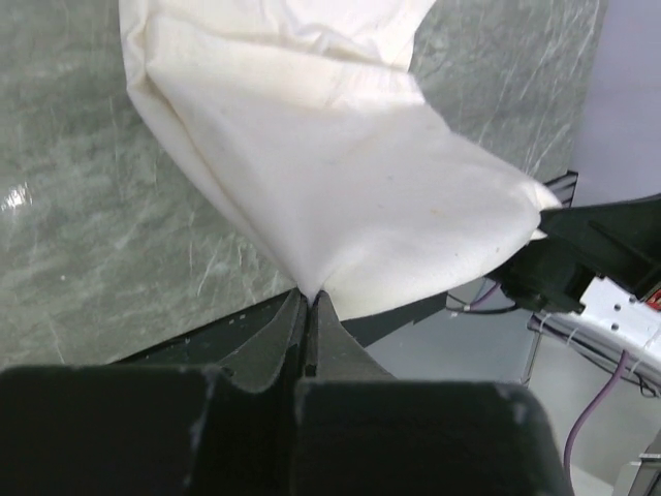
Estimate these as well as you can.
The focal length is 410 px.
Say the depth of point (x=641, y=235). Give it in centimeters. I'd say 26.8 centimeters.
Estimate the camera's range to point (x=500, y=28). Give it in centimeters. About 44.2 centimeters from the camera.
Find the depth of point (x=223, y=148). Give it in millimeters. Close to 217 millimeters.
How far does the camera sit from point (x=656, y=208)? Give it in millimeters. Roughly 263 millimeters from the viewpoint.
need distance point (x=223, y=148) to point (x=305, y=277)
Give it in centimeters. I get 10.1 centimeters.
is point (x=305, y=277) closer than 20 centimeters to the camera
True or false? True.
